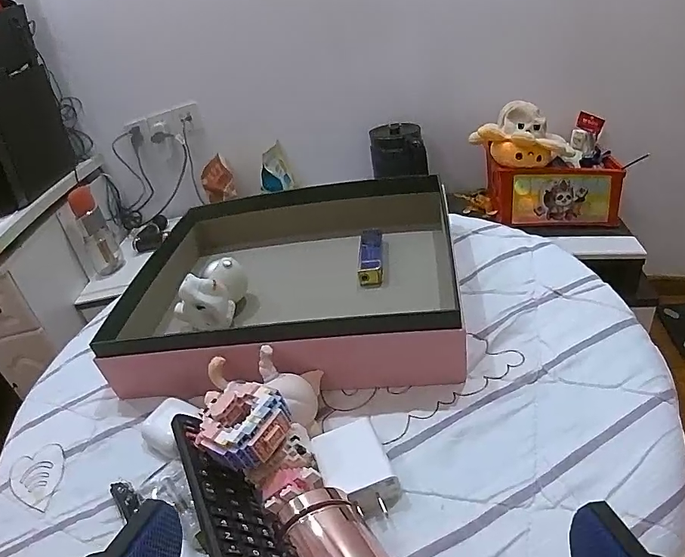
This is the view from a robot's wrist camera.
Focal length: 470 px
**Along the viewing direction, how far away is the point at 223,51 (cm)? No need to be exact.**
Around 114cm.

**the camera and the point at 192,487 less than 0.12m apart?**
No.

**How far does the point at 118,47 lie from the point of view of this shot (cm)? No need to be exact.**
Around 113cm.

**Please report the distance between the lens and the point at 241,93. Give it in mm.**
Around 1202mm.

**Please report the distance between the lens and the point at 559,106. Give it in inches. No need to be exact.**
Around 44in.

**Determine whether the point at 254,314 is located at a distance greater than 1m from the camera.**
No.

